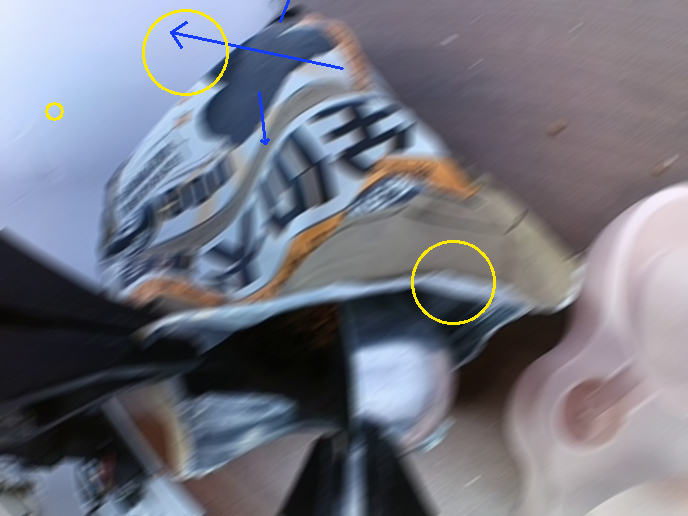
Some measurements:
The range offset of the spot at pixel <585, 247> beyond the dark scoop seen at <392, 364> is 112 mm.
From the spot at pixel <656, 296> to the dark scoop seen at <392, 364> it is 190 mm.
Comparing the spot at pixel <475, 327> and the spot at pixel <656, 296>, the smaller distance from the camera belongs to the spot at pixel <475, 327>.
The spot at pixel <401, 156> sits 159 mm from the camera.
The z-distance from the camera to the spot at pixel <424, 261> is 92 mm.
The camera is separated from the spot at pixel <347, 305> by 105 mm.
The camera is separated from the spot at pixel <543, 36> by 285 mm.
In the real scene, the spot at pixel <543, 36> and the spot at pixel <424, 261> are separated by 344 mm, point to point.
